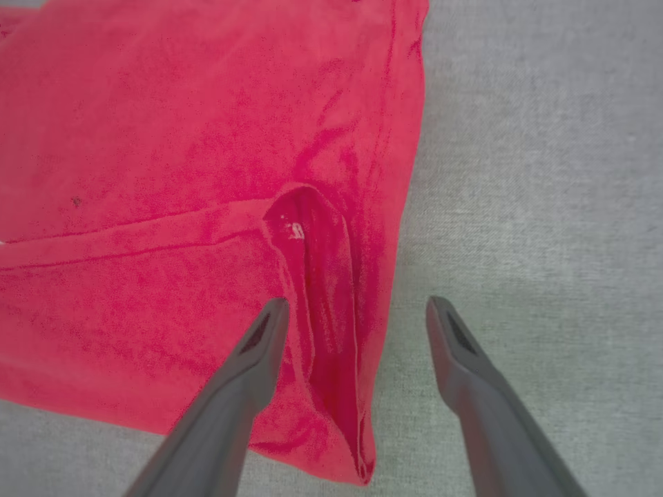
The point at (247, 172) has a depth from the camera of 14.9 centimeters.
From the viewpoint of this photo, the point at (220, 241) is 14.8 centimeters away.
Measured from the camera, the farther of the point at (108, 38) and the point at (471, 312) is the point at (108, 38).
